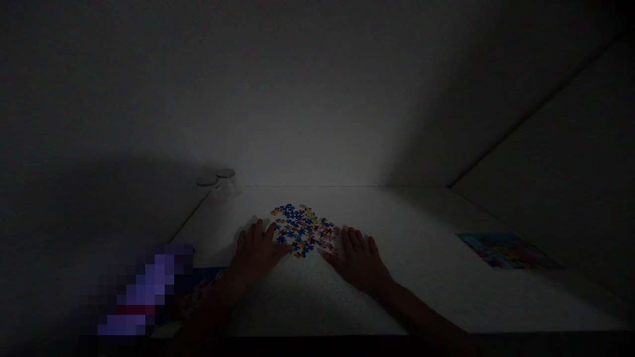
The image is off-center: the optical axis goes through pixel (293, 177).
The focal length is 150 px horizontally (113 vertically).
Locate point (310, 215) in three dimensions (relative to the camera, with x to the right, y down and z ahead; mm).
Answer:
(51, 151, 462)

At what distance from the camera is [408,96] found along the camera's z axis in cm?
50.9

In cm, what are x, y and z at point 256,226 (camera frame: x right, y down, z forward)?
(-9.5, 16.6, 40.0)

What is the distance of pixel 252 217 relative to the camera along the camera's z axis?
0.449 meters

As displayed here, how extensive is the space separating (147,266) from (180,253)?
72 mm

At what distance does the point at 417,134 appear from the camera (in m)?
0.541

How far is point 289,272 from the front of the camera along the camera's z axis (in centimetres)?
32.1

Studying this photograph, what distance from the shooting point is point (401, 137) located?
556 mm

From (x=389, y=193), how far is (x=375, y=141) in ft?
0.915

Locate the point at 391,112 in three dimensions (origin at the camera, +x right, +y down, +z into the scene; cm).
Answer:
(33.9, -30.1, 53.8)

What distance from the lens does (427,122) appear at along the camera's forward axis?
0.522 meters

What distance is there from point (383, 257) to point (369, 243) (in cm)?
37.4

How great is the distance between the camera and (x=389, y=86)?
51.2cm

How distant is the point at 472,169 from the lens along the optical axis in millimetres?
520

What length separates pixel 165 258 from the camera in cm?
31.7
